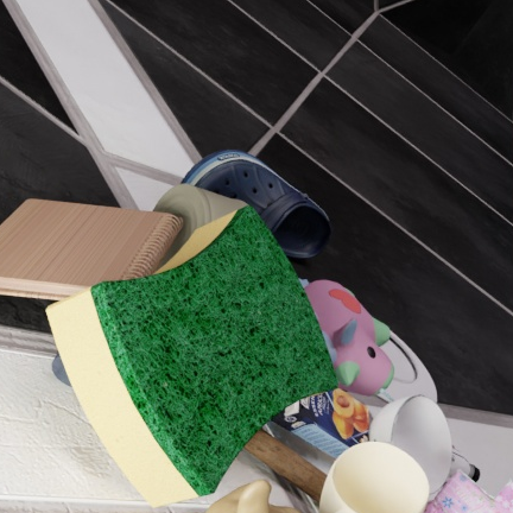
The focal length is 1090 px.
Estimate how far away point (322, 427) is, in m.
1.144
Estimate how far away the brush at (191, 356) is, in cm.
98.3
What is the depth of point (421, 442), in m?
1.198
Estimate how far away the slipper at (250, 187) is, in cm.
145.8
